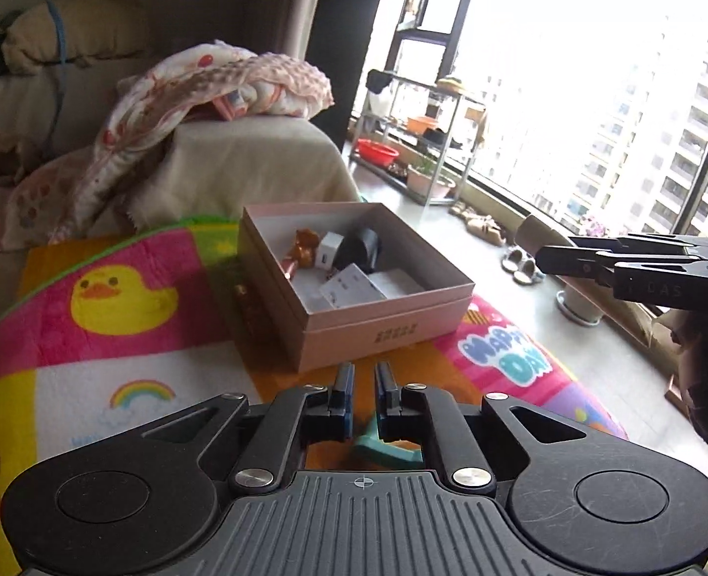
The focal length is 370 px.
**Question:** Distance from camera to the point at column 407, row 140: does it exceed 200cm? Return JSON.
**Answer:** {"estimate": true}

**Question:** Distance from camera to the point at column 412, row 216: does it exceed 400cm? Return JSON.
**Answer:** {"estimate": false}

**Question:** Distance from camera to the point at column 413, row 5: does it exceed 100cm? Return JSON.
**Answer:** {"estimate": true}

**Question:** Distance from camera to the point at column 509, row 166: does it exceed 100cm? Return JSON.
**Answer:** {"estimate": true}

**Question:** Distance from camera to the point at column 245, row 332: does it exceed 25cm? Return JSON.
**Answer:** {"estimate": true}

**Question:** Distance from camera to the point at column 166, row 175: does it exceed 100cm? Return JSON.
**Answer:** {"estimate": false}

